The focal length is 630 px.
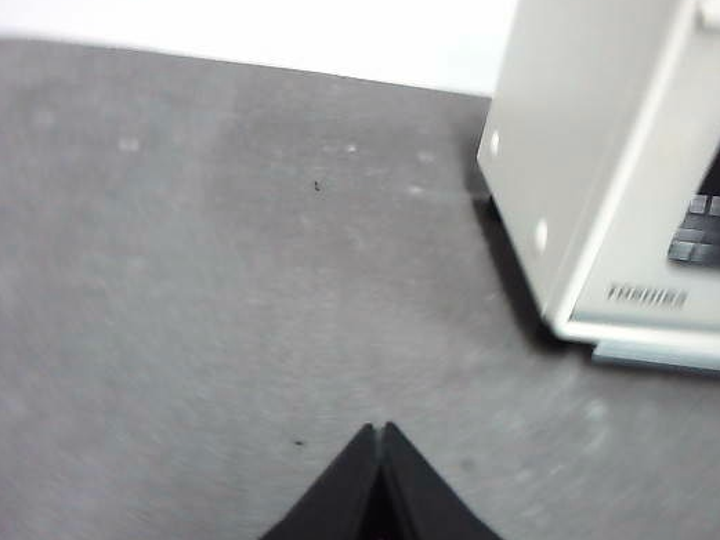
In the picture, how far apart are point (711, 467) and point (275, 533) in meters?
0.28

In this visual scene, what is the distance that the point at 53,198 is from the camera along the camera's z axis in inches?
15.66

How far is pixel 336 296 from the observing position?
14.12 inches

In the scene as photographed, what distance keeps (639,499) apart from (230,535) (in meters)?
0.17

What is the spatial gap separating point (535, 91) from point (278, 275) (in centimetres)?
18.6

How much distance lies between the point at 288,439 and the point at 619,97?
20.4 centimetres

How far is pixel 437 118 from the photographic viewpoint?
0.64 metres

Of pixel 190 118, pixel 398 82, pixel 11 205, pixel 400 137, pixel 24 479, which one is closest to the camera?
pixel 24 479

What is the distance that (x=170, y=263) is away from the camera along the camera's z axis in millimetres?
360

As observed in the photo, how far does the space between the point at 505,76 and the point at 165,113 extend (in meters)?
0.28

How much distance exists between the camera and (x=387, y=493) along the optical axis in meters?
0.10

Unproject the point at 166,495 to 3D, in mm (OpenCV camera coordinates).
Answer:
(-72, 85, 236)

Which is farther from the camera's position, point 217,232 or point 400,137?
point 400,137

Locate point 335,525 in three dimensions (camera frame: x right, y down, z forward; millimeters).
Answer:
(-3, 34, 83)

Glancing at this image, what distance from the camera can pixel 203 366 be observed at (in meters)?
0.29

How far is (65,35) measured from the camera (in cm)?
66.6

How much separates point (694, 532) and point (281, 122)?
1.460 feet

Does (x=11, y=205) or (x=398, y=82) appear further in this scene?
(x=398, y=82)

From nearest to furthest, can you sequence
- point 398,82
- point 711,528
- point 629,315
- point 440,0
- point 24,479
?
point 24,479, point 711,528, point 629,315, point 440,0, point 398,82

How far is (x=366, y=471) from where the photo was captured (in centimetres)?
10.0

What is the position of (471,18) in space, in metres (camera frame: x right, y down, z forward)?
(0.119, -0.267, 0.675)

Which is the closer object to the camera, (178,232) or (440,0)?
(178,232)

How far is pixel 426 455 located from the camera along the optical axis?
10.68 inches
